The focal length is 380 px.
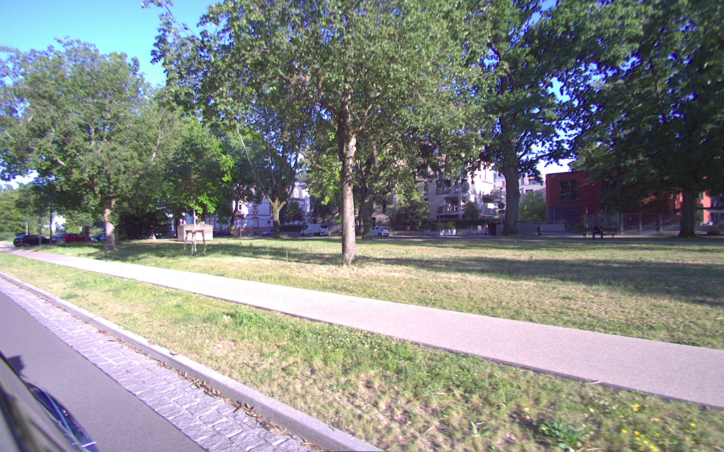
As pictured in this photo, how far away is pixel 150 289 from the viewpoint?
8.98 meters

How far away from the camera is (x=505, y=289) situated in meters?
6.76

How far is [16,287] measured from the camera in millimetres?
10792

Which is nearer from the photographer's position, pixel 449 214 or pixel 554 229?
pixel 554 229

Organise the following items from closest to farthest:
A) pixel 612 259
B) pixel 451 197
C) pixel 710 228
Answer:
1. pixel 612 259
2. pixel 710 228
3. pixel 451 197

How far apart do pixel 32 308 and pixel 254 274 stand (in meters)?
4.70

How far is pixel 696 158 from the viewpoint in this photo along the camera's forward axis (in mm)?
19561

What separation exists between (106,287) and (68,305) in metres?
2.15

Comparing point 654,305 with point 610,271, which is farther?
point 610,271

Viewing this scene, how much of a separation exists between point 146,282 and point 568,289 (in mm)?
9855

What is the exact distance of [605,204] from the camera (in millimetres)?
50034

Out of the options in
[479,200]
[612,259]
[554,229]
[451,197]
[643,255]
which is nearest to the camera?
[612,259]

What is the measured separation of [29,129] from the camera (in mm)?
20823

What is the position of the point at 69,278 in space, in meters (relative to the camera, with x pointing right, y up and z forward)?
(-9.04, -1.64, 11.83)

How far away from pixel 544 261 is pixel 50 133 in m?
23.1

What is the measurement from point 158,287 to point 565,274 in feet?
31.1

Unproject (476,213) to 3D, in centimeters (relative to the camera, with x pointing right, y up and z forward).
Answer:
(1778, 161, 5571)

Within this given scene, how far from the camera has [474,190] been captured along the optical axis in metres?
65.0

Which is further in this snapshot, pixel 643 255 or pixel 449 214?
pixel 449 214

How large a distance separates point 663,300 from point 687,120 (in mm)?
24081

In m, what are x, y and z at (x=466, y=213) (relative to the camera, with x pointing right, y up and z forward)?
(16.55, 1.61, 56.56)

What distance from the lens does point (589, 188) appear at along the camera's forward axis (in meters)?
50.7

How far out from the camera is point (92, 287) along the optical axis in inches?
376
